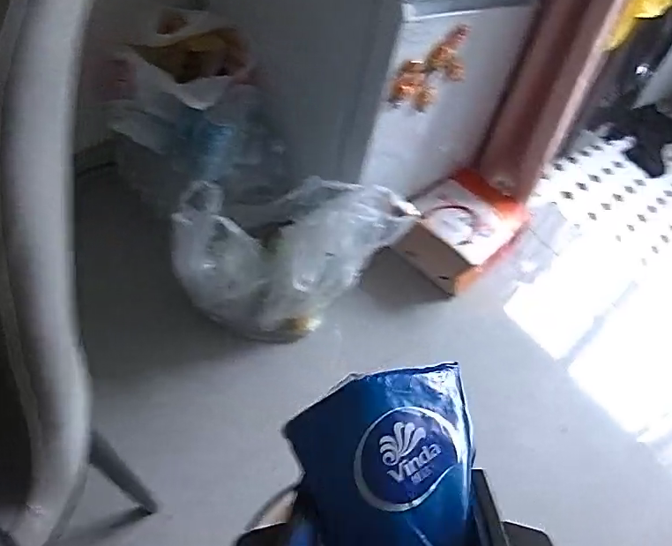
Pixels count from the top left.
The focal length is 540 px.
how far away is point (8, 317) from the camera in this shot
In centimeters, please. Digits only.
24.8
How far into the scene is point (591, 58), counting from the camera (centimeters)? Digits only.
97.3
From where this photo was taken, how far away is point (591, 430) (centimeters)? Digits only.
97.1
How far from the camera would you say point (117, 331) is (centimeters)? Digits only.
94.8
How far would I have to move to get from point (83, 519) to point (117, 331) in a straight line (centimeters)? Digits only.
35.3
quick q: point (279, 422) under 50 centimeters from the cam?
no
